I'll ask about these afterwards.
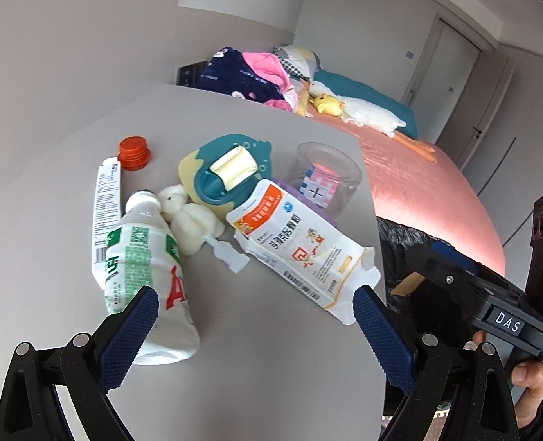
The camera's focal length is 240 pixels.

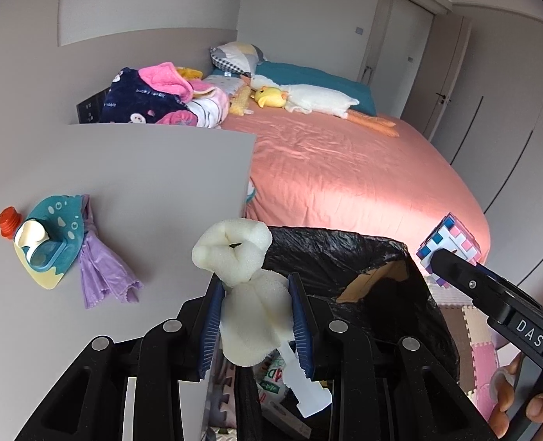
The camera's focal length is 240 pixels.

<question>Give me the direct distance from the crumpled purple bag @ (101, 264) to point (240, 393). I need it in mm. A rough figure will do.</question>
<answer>The distance is about 201 millimeters.</answer>
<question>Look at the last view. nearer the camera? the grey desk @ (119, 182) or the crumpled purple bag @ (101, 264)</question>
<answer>The crumpled purple bag is closest.</answer>
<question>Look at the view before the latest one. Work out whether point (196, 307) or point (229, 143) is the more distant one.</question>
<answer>Point (229, 143) is farther.</answer>
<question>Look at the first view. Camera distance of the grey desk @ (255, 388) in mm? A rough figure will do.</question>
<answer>I'd say 140 millimeters.</answer>
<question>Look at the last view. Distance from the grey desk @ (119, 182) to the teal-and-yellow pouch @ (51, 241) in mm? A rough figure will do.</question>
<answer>Close to 154 millimeters.</answer>
